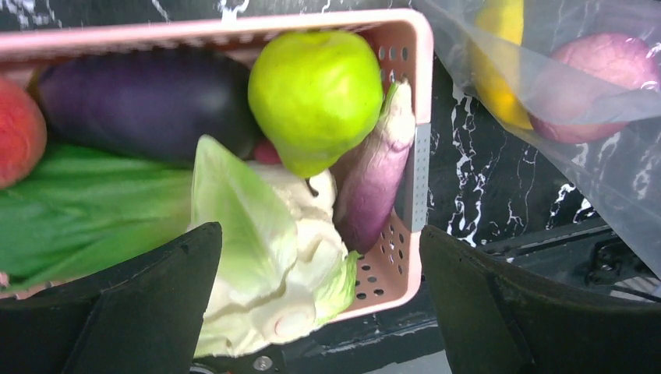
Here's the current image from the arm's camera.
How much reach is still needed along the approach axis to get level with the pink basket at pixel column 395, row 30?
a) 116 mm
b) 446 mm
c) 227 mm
a
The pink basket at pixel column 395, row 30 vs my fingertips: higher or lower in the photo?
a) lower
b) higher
b
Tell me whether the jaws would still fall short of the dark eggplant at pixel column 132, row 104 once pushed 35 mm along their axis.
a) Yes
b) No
a
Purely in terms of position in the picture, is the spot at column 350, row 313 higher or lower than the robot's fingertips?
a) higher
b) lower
b
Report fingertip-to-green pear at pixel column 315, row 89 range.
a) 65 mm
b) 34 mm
a
